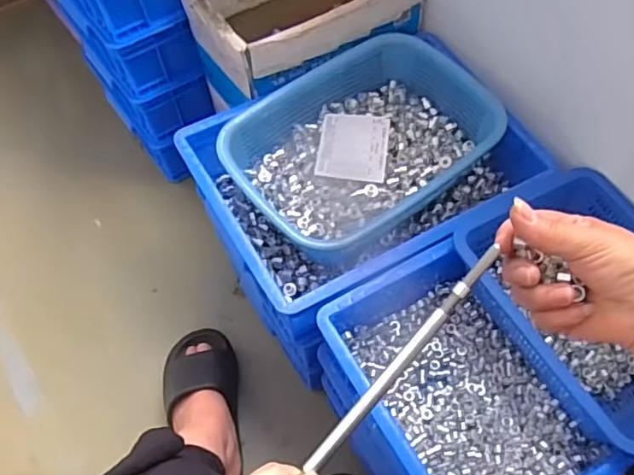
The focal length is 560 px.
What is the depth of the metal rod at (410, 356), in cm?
38.1
